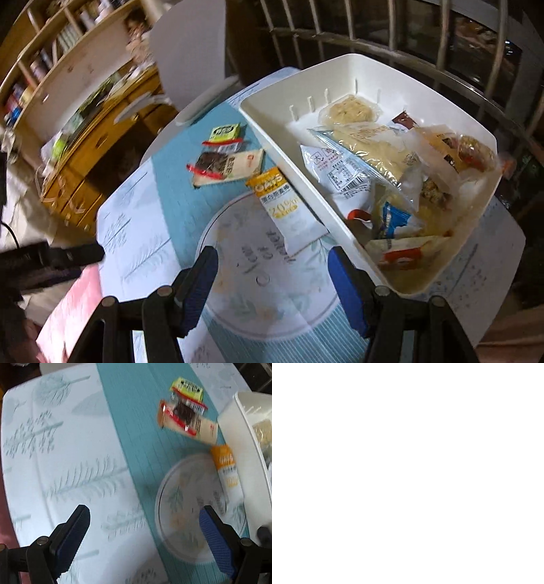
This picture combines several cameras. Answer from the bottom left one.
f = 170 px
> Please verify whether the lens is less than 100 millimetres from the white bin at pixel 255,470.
no
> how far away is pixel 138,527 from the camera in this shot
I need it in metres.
0.255 metres
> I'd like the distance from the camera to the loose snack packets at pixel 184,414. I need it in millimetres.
275 millimetres
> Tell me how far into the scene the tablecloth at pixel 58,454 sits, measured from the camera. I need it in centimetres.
25.9 centimetres
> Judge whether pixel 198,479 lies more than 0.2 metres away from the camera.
yes
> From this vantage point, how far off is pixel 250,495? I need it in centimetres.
26.2 centimetres
